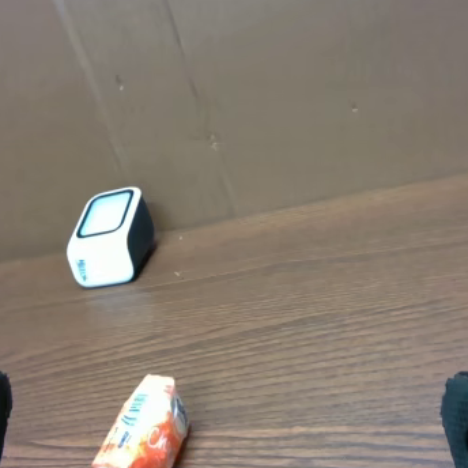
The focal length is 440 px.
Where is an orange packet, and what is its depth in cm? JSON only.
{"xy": [146, 437], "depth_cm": 27.9}
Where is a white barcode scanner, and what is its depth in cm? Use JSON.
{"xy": [112, 240], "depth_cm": 55.8}
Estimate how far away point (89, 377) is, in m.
0.419
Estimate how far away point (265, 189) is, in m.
0.639
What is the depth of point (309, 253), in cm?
50.7
